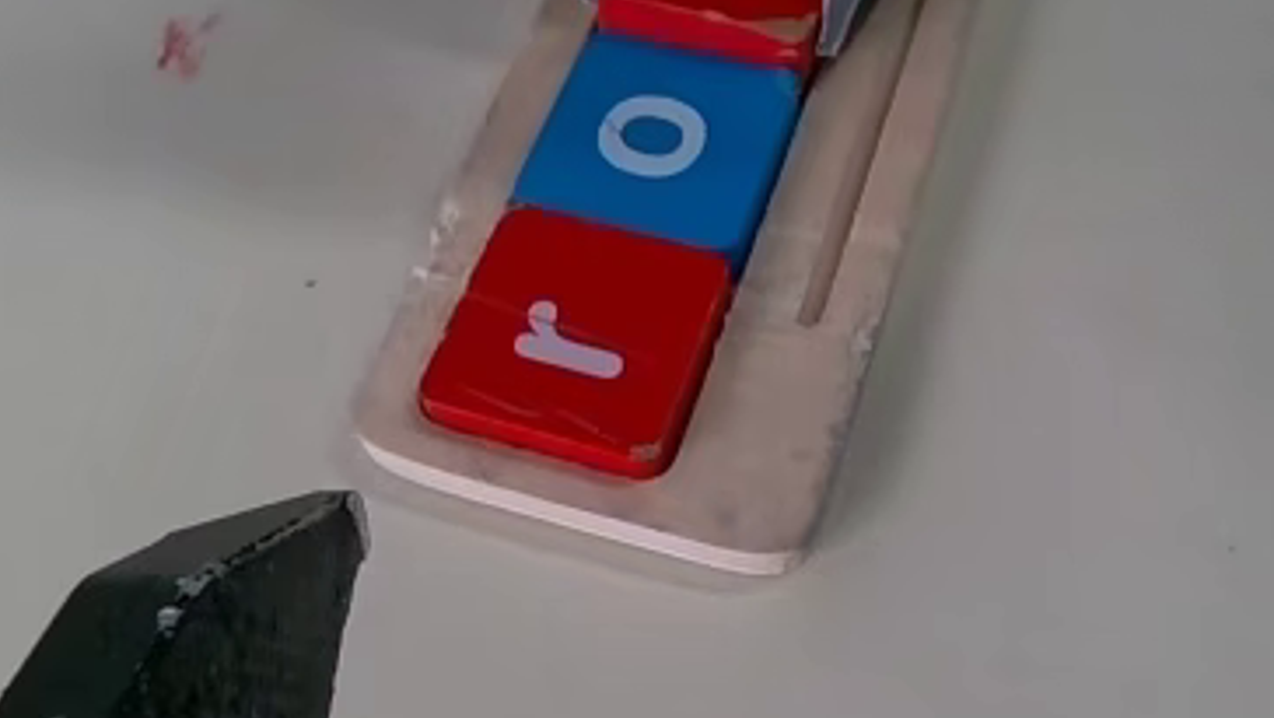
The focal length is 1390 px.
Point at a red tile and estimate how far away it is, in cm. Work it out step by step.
Position in the image: (575, 355)
Edge pixels: (460, 307), (700, 373)
Size in pixels = √((700 − 460)² + (373 − 307)²) = 249 px
Actual size ≈ 3.1 cm
Depth = focal length × actual size ÷ size in pixels = 1390 × 3.1 ÷ 249 = 17.3 cm
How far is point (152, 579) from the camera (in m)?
0.08
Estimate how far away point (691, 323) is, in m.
0.17
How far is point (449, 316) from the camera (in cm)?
17.5
